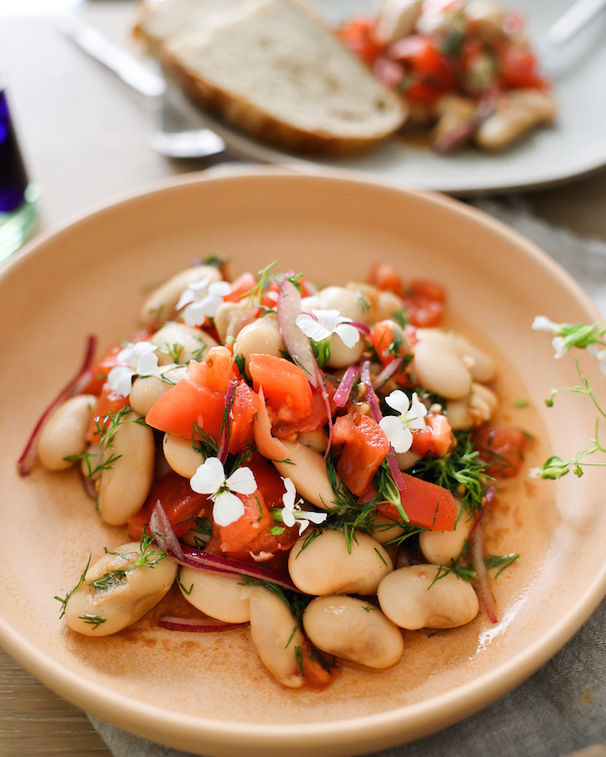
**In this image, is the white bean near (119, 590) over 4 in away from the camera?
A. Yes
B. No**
A

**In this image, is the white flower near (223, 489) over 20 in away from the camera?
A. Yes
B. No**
B

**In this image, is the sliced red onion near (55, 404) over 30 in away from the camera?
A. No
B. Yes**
A

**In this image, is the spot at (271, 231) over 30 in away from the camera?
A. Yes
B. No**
B

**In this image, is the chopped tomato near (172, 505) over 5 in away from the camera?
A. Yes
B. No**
A

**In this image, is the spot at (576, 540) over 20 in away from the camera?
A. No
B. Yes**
A

